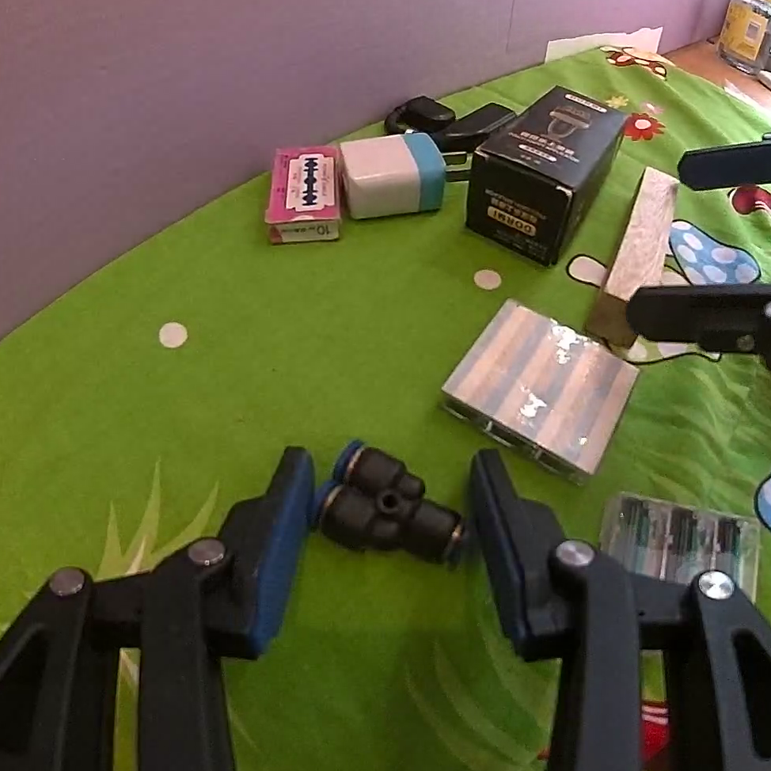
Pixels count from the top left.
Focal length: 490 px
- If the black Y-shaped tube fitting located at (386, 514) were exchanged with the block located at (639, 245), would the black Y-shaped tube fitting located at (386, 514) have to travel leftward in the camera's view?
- No.
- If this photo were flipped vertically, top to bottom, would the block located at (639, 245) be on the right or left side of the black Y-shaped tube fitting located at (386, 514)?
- Right.
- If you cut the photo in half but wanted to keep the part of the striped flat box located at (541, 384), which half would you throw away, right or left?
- Left.
